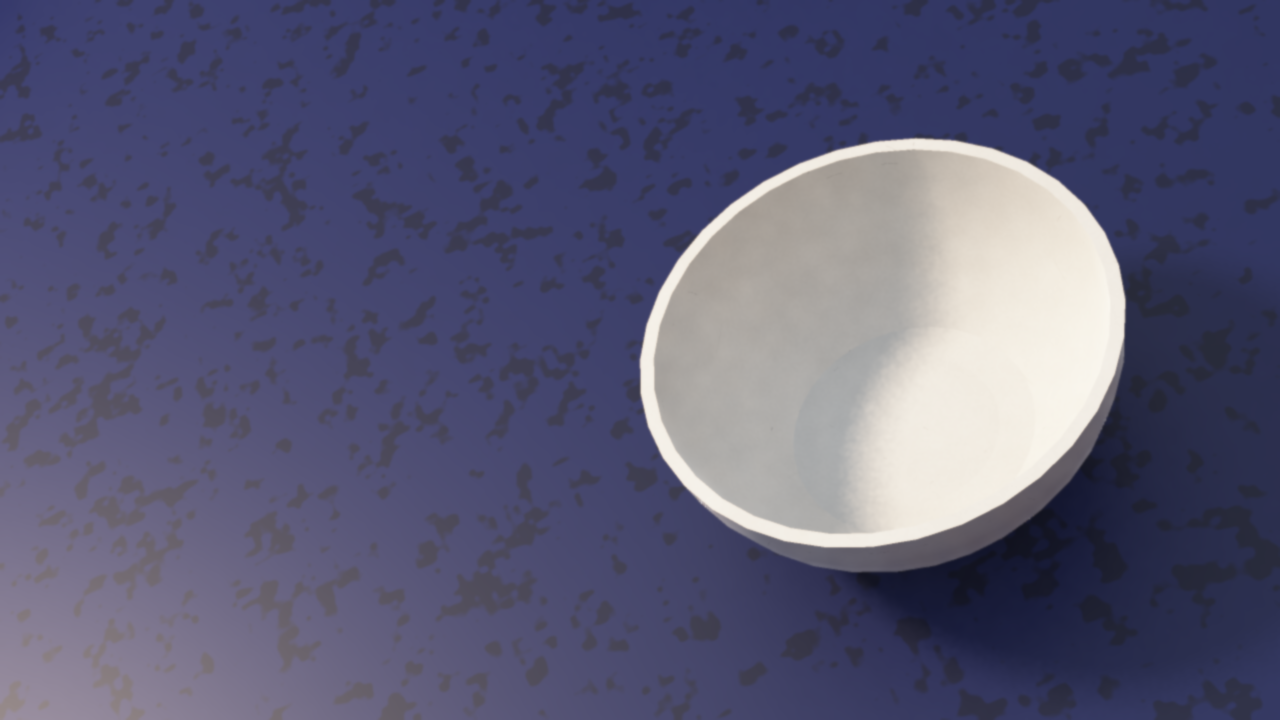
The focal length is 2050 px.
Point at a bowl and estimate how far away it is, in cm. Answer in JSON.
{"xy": [887, 354], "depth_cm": 47.9}
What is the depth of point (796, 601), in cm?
45.5
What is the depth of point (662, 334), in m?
0.454
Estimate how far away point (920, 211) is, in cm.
47.1
